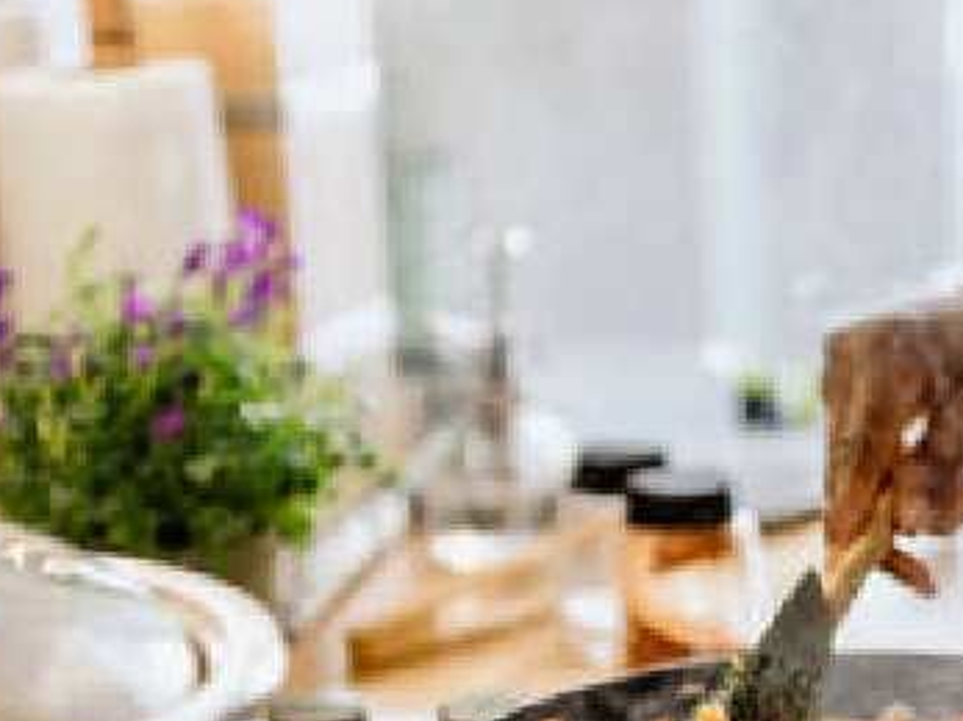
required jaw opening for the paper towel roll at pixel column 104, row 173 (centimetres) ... 11.0
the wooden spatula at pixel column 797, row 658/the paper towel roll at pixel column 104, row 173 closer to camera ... wooden spatula
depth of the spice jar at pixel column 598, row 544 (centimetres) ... 206.1
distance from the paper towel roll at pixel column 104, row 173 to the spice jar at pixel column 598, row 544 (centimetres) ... 38.2
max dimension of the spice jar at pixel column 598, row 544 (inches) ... 4.4
